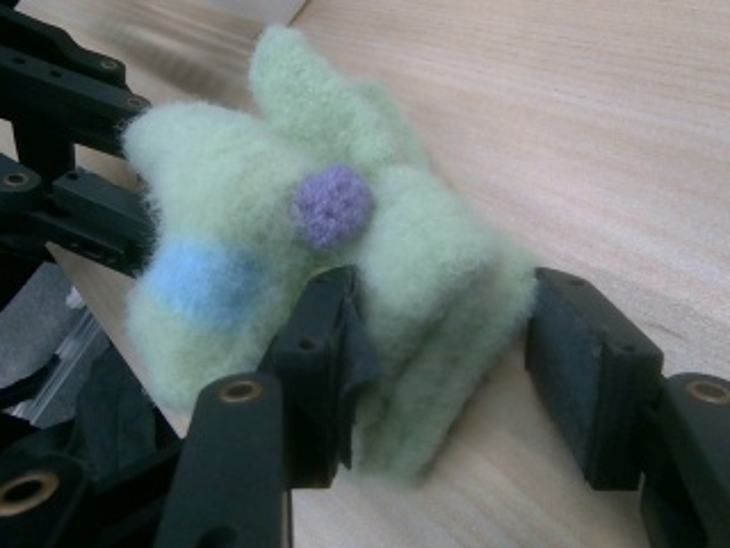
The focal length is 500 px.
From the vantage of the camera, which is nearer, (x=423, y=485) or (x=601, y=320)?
(x=601, y=320)

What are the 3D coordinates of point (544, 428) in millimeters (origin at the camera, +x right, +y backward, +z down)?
(38, -103, 33)

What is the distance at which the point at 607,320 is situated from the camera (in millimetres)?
72

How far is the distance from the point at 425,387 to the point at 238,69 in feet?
0.594

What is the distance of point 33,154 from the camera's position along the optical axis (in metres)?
0.175

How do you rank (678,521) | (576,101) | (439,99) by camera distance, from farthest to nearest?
(439,99) > (576,101) > (678,521)

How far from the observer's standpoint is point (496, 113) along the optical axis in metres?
0.140

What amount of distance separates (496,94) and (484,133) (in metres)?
0.013

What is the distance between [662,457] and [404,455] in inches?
1.83

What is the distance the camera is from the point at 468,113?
0.145 m

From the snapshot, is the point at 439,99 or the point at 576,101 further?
the point at 439,99

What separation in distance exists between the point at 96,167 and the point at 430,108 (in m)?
0.178

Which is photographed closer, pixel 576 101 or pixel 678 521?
pixel 678 521

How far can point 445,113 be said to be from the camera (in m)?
0.150

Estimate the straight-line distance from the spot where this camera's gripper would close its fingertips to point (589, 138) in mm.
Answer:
60

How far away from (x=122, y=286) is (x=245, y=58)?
11.0 cm

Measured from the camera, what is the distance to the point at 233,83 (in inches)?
8.59

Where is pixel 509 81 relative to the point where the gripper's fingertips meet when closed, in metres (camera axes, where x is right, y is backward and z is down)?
(0.026, -0.031, -0.065)

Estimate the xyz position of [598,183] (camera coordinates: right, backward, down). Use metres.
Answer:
(0.057, -0.116, -0.022)

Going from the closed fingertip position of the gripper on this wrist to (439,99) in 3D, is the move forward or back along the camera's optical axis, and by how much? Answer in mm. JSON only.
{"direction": "forward", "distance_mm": 42}

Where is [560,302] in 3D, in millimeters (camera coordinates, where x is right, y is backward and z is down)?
(33, -81, 5)

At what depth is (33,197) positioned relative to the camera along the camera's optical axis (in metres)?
0.128

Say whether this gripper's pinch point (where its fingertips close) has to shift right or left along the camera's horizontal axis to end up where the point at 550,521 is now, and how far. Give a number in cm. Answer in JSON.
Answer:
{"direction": "right", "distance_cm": 2.1}

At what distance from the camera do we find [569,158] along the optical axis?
12.3 cm

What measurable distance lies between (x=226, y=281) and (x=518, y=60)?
0.353 ft

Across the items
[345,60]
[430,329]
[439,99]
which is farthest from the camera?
[345,60]

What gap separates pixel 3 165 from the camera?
0.129 metres
